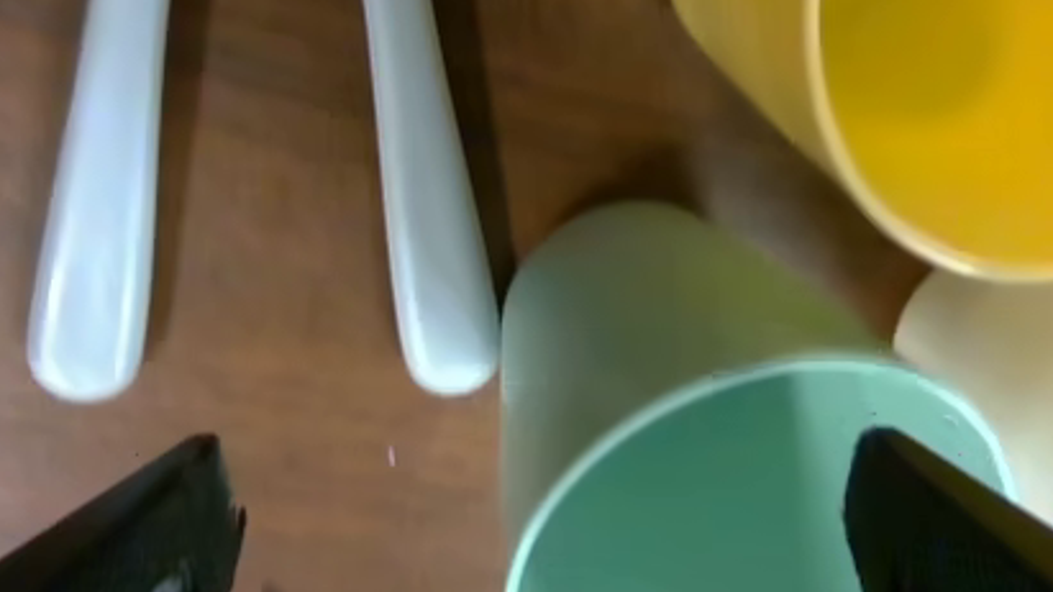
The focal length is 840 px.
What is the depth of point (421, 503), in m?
0.206
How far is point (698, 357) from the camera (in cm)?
10.9
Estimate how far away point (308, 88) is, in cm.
16.8
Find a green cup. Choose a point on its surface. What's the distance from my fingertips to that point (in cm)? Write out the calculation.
Where the fingertips would meet: pixel (543, 476), depth ~ 9.5 cm
Green cup: pixel (698, 385), depth ~ 10.4 cm
Forward = object depth - fingertip depth = 10.4 - 9.5 = 0.9 cm
Right of the fingertips ~ 1.9 cm
Down from the fingertips ~ -0.8 cm
Straight-line distance = sqrt(forward**2 + right**2 + down**2) = sqrt(0.9**2 + 1.9**2 + (-0.8)**2) = 2.2 cm
